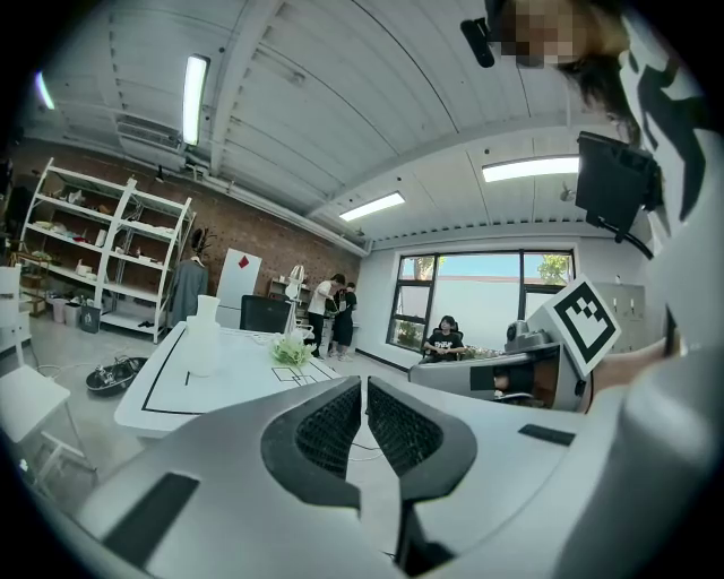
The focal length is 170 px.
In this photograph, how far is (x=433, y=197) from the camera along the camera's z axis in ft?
7.408

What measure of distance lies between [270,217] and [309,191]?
1.030 meters

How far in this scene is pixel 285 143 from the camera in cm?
165.2

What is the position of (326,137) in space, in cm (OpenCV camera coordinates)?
(-44.7, -178.9, 156.3)

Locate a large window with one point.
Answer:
(481, 296)

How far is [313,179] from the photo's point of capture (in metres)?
2.354

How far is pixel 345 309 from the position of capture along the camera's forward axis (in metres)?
3.229

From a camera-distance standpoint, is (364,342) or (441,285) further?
(364,342)

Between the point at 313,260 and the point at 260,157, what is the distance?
2.224 metres

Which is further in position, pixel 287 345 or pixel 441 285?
pixel 441 285

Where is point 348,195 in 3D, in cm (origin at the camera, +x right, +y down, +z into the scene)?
(-24.2, -146.5, 239.6)

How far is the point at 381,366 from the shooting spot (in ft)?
10.983

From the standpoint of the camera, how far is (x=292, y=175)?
2.304 m

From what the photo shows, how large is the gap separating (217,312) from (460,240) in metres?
4.171

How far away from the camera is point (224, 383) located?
1.053 ft

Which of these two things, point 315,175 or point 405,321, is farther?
point 405,321

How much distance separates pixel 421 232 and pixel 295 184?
255.1 centimetres

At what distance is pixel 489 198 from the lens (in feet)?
6.260
